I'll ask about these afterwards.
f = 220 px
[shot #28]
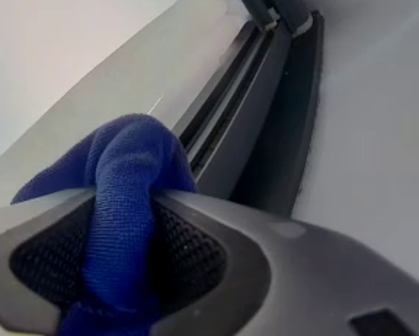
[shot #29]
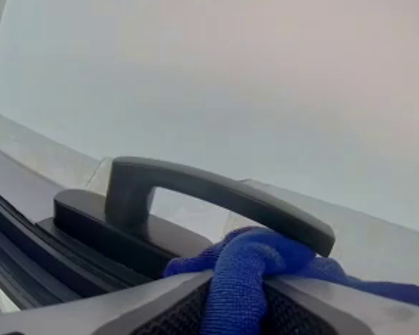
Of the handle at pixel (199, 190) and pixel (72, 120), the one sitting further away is pixel (72, 120).
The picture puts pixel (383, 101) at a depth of 98 mm.
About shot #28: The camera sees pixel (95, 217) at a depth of 90 mm.
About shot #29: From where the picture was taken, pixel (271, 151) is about 124 mm away.
